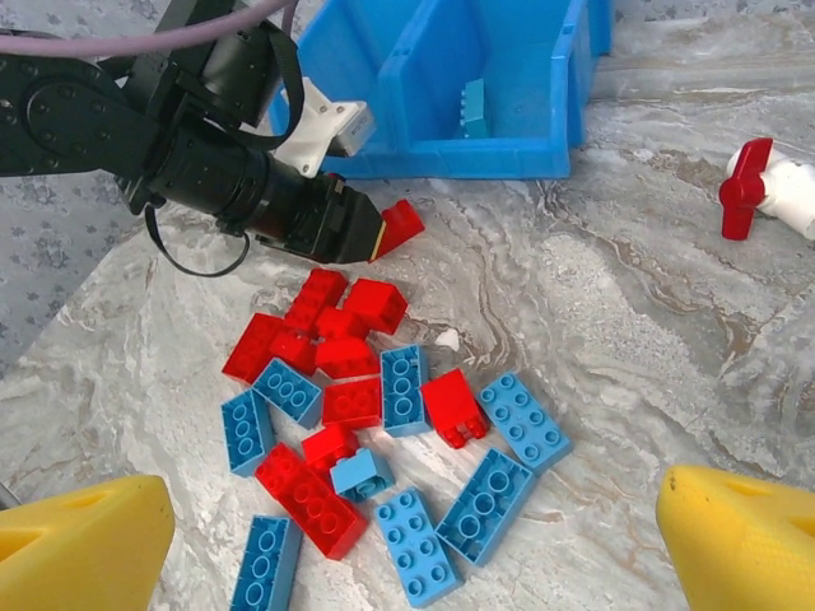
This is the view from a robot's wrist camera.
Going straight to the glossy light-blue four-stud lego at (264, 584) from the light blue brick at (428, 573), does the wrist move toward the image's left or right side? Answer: Left.
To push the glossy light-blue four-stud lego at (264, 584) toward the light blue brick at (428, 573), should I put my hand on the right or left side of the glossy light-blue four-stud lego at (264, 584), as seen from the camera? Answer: Left.
